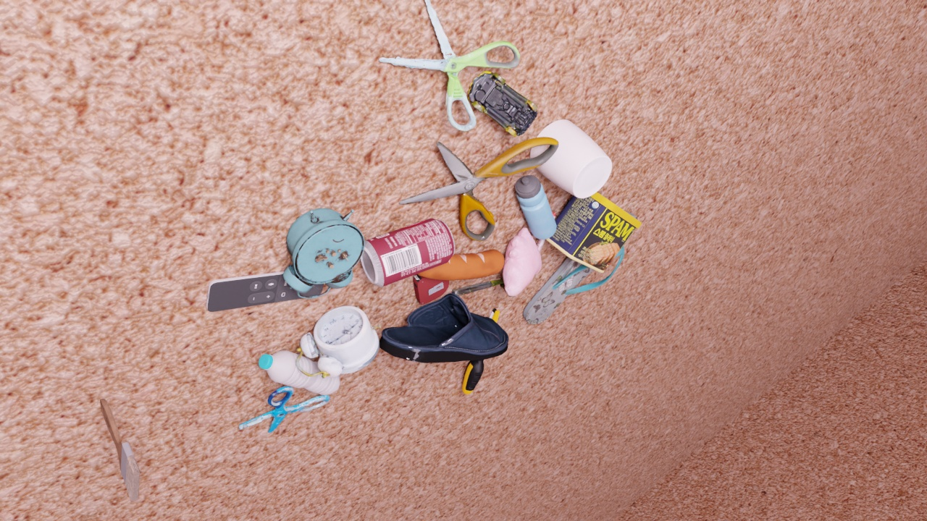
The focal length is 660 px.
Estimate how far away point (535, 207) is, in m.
0.957
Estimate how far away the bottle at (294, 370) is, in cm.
91.6
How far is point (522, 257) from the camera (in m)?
1.005
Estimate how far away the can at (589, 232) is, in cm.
106.2
